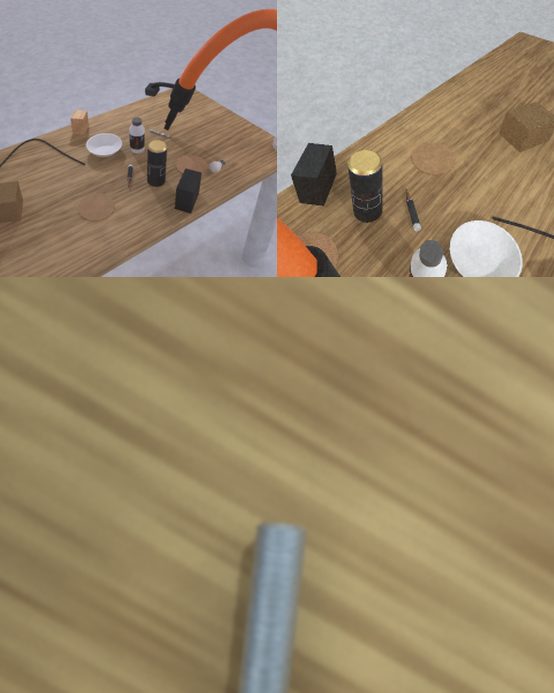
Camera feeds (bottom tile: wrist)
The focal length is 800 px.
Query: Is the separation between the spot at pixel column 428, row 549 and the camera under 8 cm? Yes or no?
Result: No.
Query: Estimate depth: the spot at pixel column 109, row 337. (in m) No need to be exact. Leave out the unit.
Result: 0.15
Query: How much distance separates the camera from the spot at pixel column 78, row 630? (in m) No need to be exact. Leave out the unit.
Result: 0.15
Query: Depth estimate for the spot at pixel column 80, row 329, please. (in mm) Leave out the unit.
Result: 152
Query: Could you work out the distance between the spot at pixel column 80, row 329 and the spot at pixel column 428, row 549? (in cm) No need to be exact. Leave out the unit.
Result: 7
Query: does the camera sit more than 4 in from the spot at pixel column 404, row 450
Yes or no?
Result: Yes.
